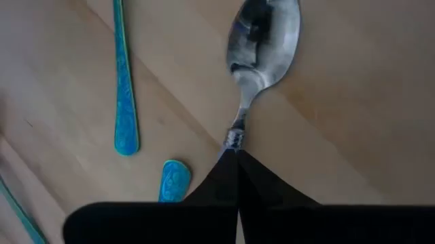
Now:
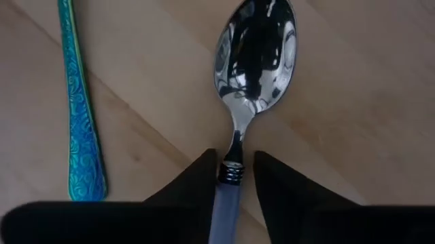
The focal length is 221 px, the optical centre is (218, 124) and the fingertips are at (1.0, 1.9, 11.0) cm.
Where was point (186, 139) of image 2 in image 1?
[202, 107]
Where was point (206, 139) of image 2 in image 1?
[217, 109]
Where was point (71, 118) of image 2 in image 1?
[117, 87]
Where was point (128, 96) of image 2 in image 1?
[159, 71]
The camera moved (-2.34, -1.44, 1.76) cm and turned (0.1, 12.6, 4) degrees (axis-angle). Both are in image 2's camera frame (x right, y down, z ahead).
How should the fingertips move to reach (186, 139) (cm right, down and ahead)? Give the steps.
In image 1: (202, 107)
Lens distortion: small
Without the rotation = (202, 107) rotated by (-0.1, -12.6, -4) degrees = (150, 110)
Disparity in x = 150 - 186 = -36 px
Pixels from centre = 150 - 218 = -68 px
Depth = (focal length * move right - pixels from centre * move ahead) / disparity = (221 * (-2.34) - (-68) * 1.76) / (-36) = (-517.14 - (-119.68)) / (-36) = -397.46 / (-36) = 11.0 cm
Right of the camera = (x - centre x) * depth / focal length = (186 - 218) * 11.0 / 221 = -1.6 cm
Down from the camera = (y - centre y) * depth / focal length = (139 - 124) * 11.0 / 221 = 0.7 cm
Offset = (right, down, depth) - fingertips = (-1.6, 0.7, 11.0) - (1.0, 1.9, 11.0) = (-2.6, -1.2, 0.0) cm
Between the fingers? maybe
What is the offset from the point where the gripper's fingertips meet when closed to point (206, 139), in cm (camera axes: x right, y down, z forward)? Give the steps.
In image 1: (217, 109)
Lens distortion: small
Without the rotation = (217, 109) rotated by (-0.1, -12.6, -4) degrees = (167, 111)
Disparity in x = 167 - 206 = -39 px
Pixels from centre = 167 - 218 = -51 px
Depth = (focal length * move right - pixels from centre * move ahead) / disparity = (221 * (-2.34) - (-51) * 1.76) / (-39) = (-517.14 - (-89.76)) / (-39) = -427.38 / (-39) = 11.0 cm
Right of the camera = (x - centre x) * depth / focal length = (206 - 218) * 11.0 / 221 = -0.6 cm
Down from the camera = (y - centre y) * depth / focal length = (139 - 124) * 11.0 / 221 = 0.7 cm
Offset = (right, down, depth) - fingertips = (-0.6, 0.7, 11.0) - (1.0, 1.9, 11.0) = (-1.6, -1.2, 0.0) cm
Between the fingers? maybe
